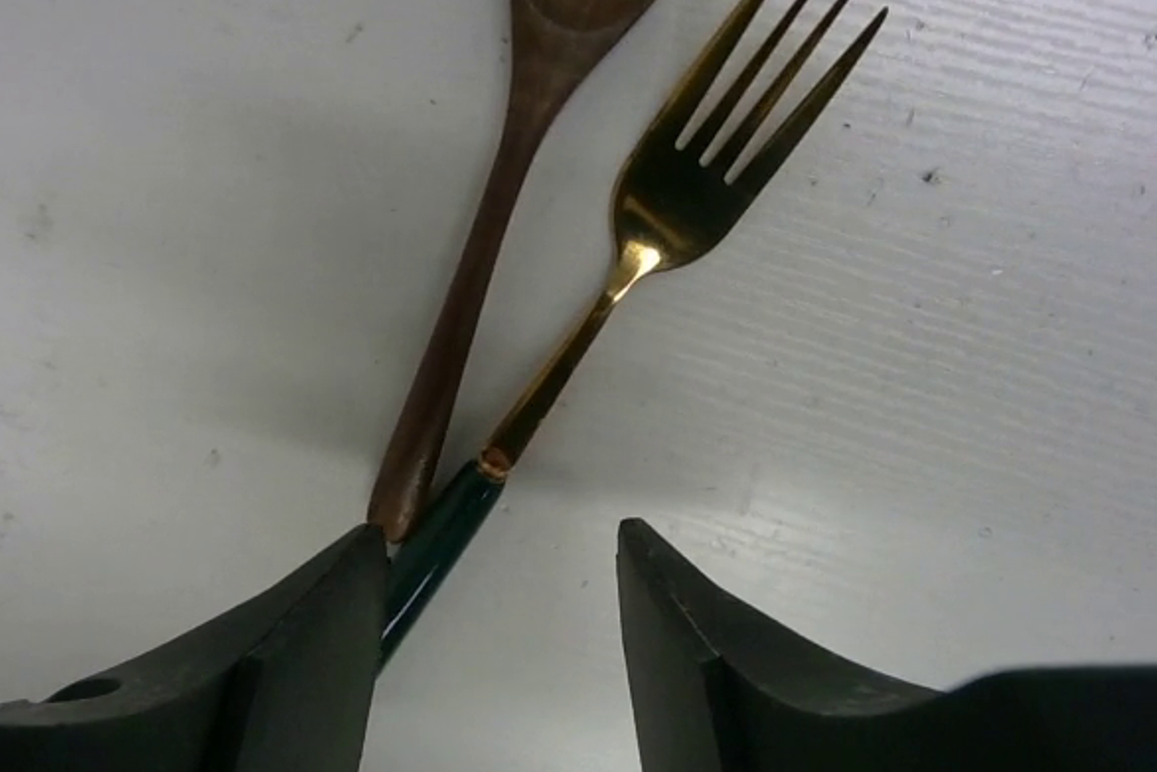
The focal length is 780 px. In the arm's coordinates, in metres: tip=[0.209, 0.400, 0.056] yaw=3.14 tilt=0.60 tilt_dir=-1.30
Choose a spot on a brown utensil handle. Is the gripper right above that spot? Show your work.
Brown utensil handle: pixel (409, 464)
Where the gripper would land: (529, 483)
Offset right in the picture ≈ -0.025 m
Offset up in the picture ≈ 0.005 m
Picture right, in the arm's axes = (cos(yaw), sin(yaw)) = (cos(3.14), sin(3.14)) = (-1.000, 0.002)
Picture up, in the arm's axes = (-sin(yaw), cos(yaw)) = (-0.002, -1.000)
Move = offset right × picture right + offset up × picture up = -0.025 × (-1.000, 0.002) + 0.005 × (-0.002, -1.000) = (0.025, -0.005) m
New position = tip + move = (0.209, 0.400) + (0.025, -0.005) = (0.234, 0.395) m
Distance to move = √(0.025² + (-0.005)²) = 0.025 m
Lined up (within 0.02 m)? 0.025 ≥ 0.02, so no
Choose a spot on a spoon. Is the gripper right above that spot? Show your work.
Spoon: pixel (575, 4)
Where the gripper would land: (529, 483)
Offset right in the picture ≈ 0.012 m
Offset up in the picture ≈ 0.094 m
Picture right, in the arm's axes = (cos(yaw), sin(yaw)) = (cos(3.14), sin(3.14)) = (-1.000, 0.002)
Picture up, in the arm's axes = (-sin(yaw), cos(yaw)) = (-0.002, -1.000)
Move = offset right × picture right + offset up × picture up = 0.012 × (-1.000, 0.002) + 0.094 × (-0.002, -1.000) = (-0.012, -0.094) m
New position = tip + move = (0.209, 0.400) + (-0.012, -0.094) = (0.197, 0.306) m
Distance to move = √((-0.012)² + (-0.094)²) = 0.095 m
Lined up (within 0.02 m)? 0.095 ≥ 0.02, so no
